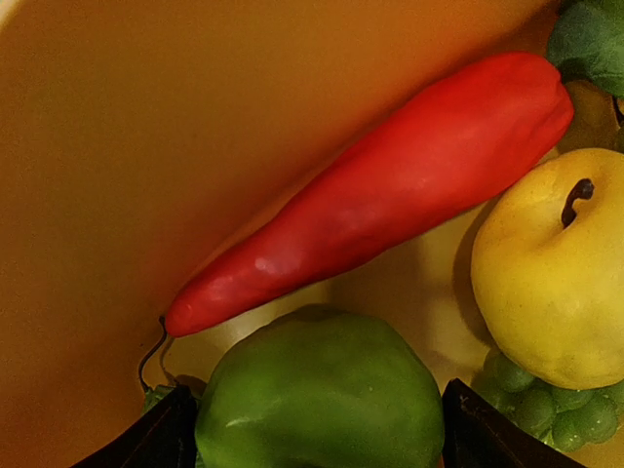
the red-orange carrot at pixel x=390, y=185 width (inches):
1.2
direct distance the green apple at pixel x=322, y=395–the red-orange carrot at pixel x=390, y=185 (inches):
2.2
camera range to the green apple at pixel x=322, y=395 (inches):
2.7
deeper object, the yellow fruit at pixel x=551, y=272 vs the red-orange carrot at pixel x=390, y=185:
red-orange carrot
